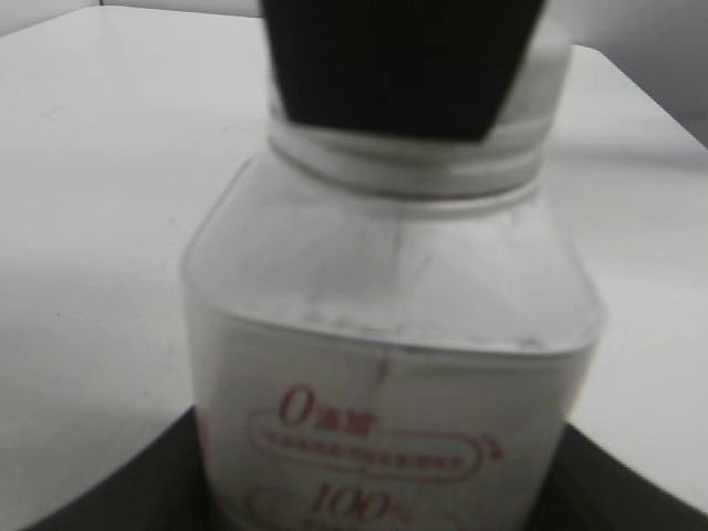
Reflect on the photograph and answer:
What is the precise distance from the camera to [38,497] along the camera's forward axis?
0.146 metres

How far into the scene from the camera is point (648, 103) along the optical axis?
460 mm

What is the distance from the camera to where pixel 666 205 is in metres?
0.310

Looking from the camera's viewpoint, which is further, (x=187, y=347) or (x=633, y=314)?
(x=633, y=314)

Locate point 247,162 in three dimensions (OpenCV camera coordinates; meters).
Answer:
(-0.063, -0.050, 0.321)

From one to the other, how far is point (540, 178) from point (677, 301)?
10.7 cm

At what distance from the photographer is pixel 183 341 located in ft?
0.651

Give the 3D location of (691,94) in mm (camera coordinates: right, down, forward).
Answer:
(382, -173, 621)

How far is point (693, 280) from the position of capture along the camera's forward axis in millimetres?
250

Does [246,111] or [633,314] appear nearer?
[633,314]

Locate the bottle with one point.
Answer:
(388, 321)

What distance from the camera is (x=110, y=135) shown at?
0.343 metres

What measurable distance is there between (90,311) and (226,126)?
19.2 centimetres

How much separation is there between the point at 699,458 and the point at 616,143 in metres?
0.265

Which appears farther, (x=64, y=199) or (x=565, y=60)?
(x=565, y=60)

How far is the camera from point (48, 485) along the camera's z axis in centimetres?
14.9

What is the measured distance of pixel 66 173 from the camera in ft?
0.979
